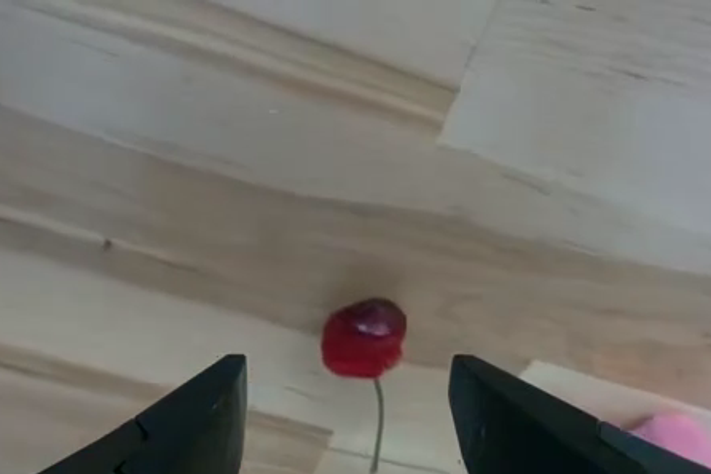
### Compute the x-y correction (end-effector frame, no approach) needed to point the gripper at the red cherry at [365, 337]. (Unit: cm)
Right by 0.2 cm, up by 0.6 cm

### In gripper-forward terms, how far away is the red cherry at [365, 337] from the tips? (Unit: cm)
1.0 cm

